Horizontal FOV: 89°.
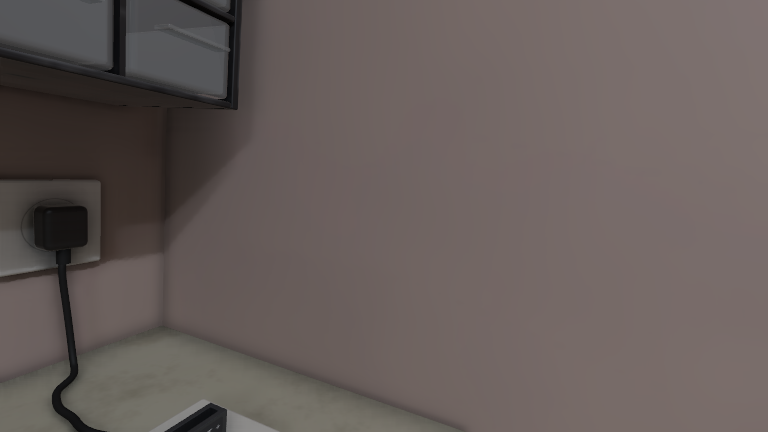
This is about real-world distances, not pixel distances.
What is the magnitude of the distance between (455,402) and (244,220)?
281mm

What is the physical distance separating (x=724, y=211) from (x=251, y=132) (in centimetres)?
40.7

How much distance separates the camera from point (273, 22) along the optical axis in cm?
39.5

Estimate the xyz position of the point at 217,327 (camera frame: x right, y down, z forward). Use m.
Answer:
(-0.194, 0.130, 0.459)

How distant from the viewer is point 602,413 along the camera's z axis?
30.0cm

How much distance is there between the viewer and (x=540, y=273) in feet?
1.018

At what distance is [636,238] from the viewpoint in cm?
28.2

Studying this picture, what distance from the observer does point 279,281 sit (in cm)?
41.7

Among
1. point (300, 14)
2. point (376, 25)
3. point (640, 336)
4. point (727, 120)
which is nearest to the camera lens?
point (727, 120)

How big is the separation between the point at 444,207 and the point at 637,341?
17.3 cm

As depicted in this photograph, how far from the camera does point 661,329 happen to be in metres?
0.280

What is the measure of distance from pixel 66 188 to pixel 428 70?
35.5cm

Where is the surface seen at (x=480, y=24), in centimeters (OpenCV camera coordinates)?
(7.7, -15.3, 31.4)

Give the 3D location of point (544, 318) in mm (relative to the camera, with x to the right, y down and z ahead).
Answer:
(127, 81, 312)

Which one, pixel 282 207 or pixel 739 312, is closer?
pixel 739 312

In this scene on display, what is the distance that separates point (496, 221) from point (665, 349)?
5.79 inches

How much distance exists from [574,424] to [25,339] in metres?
0.489

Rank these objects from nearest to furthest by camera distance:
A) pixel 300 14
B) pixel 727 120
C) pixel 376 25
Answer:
pixel 727 120
pixel 376 25
pixel 300 14

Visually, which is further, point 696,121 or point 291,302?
point 291,302

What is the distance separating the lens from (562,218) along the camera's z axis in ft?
0.987

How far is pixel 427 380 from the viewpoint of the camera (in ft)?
1.169

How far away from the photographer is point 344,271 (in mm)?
383

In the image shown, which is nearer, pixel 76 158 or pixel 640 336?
pixel 640 336
